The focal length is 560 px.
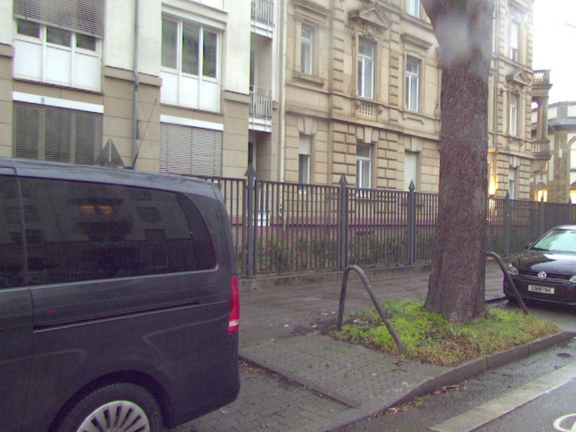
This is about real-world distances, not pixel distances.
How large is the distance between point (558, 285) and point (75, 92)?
11549mm

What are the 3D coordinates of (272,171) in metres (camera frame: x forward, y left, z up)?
(18.31, 0.50, 1.41)

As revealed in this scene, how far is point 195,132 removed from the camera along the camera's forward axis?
16.4 metres

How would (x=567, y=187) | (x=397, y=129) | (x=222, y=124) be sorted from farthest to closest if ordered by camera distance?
(x=567, y=187), (x=397, y=129), (x=222, y=124)

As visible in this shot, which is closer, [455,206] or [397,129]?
[455,206]

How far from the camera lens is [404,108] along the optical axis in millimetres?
23056

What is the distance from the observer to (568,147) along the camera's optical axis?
3974 centimetres

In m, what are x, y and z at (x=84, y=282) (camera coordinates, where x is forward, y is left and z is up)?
(2.99, 1.07, -0.34)

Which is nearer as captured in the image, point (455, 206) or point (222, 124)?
point (455, 206)

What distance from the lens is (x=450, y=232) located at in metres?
7.06

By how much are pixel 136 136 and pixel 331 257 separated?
6507 millimetres

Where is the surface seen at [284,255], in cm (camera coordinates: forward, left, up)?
(1108, 7, -75)

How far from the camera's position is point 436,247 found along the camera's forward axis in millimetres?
7194

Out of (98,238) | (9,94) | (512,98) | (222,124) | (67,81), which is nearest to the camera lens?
(98,238)

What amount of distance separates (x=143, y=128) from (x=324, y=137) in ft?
23.2

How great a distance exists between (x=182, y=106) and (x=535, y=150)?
897 inches

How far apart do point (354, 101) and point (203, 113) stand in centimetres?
670

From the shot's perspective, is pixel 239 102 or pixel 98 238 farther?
pixel 239 102

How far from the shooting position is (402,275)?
12742 mm

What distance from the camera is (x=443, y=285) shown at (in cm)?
716

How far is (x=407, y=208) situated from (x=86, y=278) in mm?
11340

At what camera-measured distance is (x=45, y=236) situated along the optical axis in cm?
294

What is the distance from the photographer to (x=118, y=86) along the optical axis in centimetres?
1470
